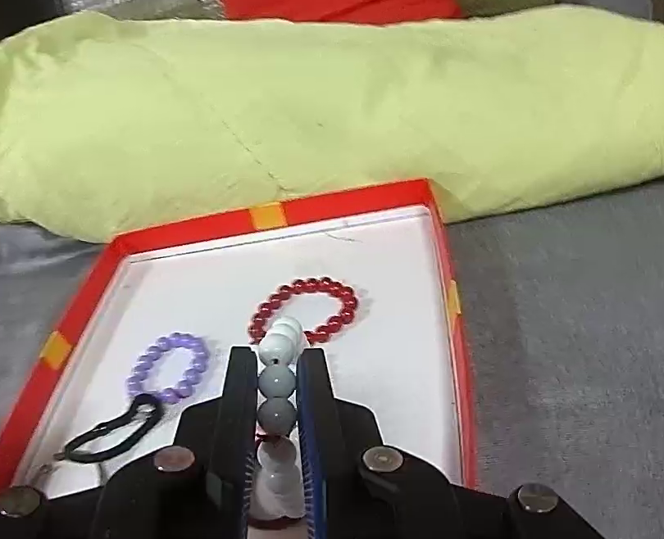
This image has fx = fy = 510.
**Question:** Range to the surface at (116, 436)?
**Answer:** about 27.0 cm

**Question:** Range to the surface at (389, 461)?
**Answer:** about 8.3 cm

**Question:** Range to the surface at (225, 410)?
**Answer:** about 9.7 cm

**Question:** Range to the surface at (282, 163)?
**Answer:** about 37.5 cm

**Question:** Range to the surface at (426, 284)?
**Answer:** about 31.1 cm

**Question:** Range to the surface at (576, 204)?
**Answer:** about 35.2 cm

